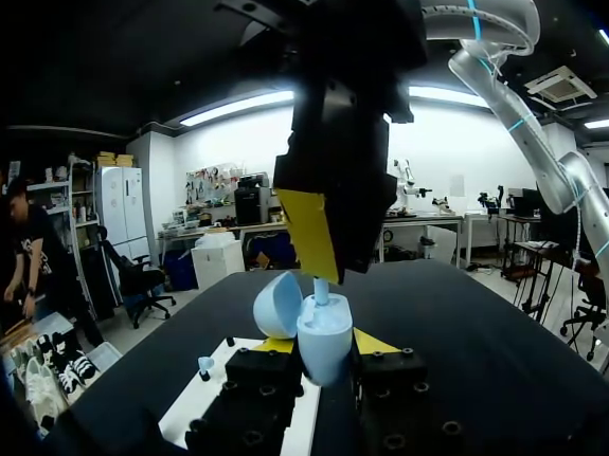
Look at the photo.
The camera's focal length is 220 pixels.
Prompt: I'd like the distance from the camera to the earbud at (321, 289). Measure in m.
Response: 0.10 m.

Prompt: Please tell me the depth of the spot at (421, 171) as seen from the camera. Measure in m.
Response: 2.73 m.

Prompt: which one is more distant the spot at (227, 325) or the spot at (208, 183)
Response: The spot at (208, 183).

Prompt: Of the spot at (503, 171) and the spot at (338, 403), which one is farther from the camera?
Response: The spot at (503, 171).

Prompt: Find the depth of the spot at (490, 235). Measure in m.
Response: 2.62 m.

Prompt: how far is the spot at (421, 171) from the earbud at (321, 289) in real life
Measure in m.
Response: 3.18 m.

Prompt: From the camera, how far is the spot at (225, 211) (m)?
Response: 3.31 m.

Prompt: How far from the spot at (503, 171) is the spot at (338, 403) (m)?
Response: 3.95 m.

